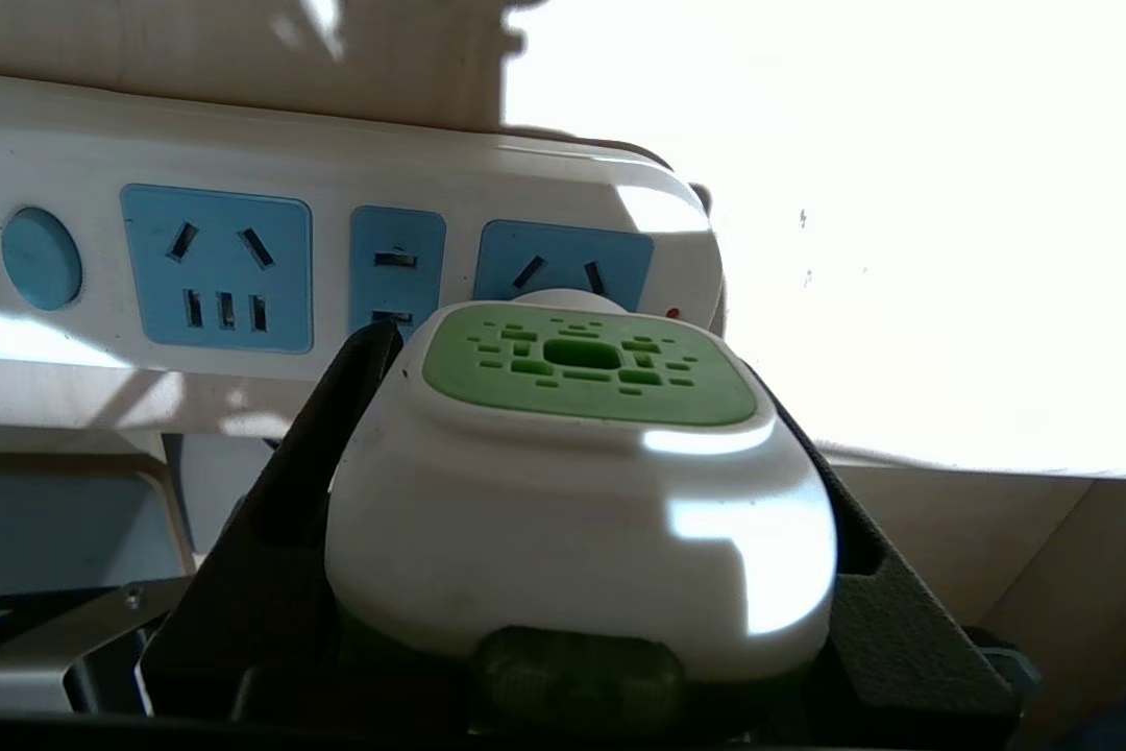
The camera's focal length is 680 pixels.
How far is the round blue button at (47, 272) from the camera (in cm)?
14.2
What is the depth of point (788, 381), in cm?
19.4
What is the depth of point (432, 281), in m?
0.150
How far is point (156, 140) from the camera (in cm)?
13.5
